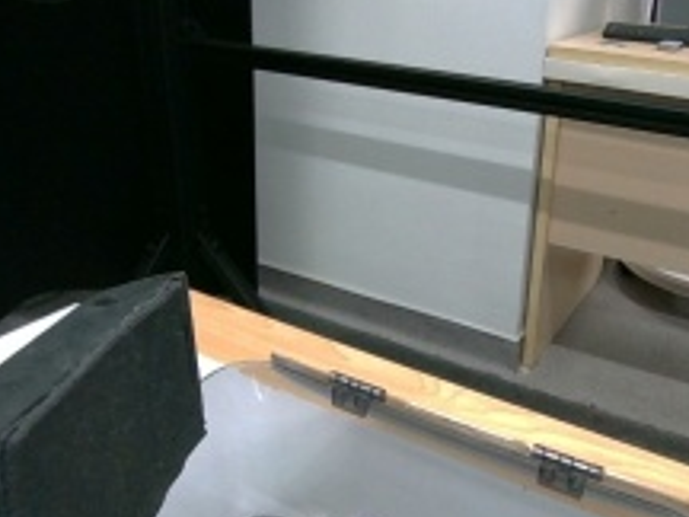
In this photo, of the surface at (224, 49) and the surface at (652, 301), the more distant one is the surface at (652, 301).
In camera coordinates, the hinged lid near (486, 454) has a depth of 0.29m.
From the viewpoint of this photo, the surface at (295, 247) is 1.87m away.
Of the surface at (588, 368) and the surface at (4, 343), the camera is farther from the surface at (588, 368).
